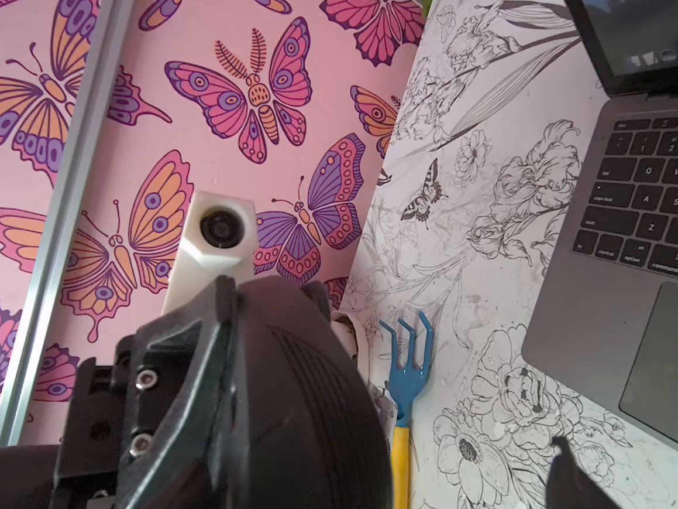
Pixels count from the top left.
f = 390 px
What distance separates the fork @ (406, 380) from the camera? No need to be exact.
Estimated at 45cm.

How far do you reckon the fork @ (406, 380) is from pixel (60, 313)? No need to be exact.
They're about 47cm apart.

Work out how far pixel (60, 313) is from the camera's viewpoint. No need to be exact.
Depth: 58cm.

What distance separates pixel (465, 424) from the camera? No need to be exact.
About 37cm from the camera.

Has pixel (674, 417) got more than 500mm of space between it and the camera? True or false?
False.

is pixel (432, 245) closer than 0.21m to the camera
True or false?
False.

